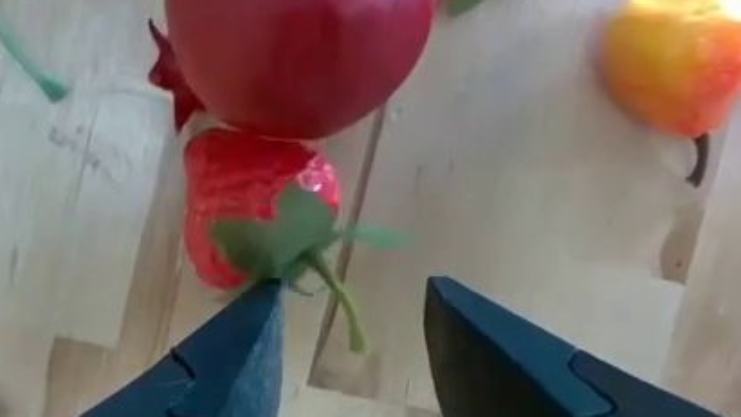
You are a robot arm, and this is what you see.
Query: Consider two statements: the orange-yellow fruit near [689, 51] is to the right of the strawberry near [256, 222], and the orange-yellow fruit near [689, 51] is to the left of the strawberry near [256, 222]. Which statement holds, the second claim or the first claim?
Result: the first claim
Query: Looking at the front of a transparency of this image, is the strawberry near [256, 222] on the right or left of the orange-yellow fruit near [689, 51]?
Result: left
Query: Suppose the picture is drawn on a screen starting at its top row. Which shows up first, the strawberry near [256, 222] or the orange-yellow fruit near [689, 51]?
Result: the orange-yellow fruit
